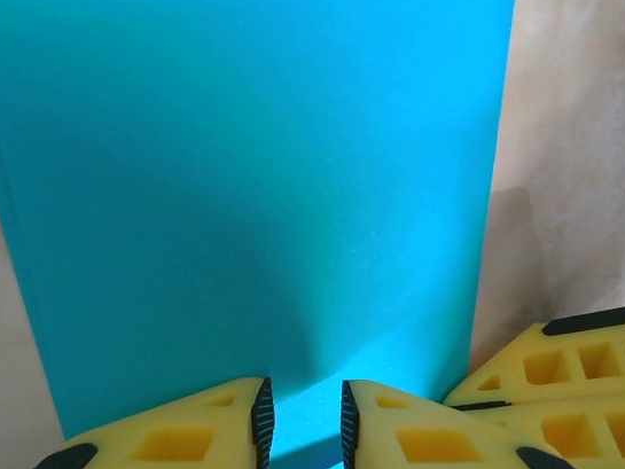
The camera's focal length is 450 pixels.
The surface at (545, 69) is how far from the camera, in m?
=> Depth: 0.115 m.
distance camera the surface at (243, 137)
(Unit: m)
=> 0.076 m or so.
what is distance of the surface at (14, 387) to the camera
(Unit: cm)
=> I'd estimate 6.8 cm.
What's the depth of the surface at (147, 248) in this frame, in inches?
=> About 2.8 in from the camera.
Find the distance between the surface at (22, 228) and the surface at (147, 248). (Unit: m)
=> My estimate is 0.018 m.
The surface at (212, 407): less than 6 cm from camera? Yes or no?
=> No
